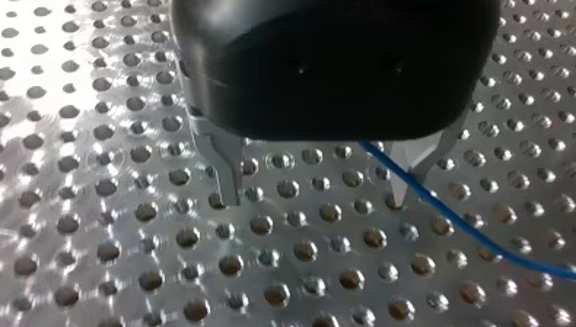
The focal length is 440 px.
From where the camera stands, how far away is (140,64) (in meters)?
0.215

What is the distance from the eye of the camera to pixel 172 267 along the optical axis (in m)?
0.161

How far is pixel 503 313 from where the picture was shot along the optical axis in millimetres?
162

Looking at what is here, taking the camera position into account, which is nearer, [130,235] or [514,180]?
[130,235]

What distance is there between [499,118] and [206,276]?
15.3 cm

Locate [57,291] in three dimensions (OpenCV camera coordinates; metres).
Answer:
(-0.081, 0.045, 0.154)

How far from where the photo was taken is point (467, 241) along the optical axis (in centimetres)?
17.6

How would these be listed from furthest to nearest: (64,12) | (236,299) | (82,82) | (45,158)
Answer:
(64,12), (82,82), (45,158), (236,299)

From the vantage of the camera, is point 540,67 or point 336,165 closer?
point 336,165

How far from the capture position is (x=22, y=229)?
0.541ft

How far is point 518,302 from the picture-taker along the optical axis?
0.164 meters

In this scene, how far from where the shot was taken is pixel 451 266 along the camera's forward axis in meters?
0.170

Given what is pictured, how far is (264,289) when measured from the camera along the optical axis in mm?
160

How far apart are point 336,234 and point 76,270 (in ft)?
0.317

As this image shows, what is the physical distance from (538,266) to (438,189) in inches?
1.85

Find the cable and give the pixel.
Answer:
[474,231]

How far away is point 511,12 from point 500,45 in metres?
0.032

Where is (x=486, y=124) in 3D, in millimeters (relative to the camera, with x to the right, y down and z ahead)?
(93, -18, 211)
